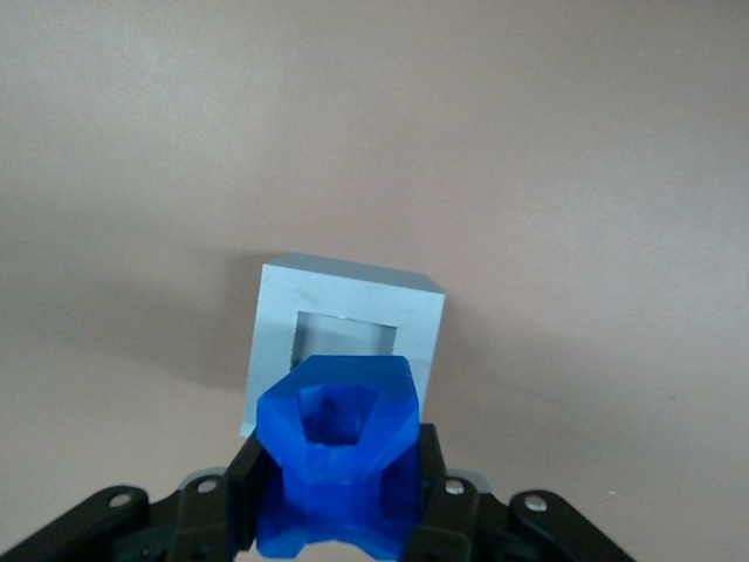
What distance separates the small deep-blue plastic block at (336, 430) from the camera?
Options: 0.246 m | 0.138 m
0.138 m
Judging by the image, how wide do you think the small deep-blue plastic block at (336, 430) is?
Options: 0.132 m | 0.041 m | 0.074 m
0.041 m
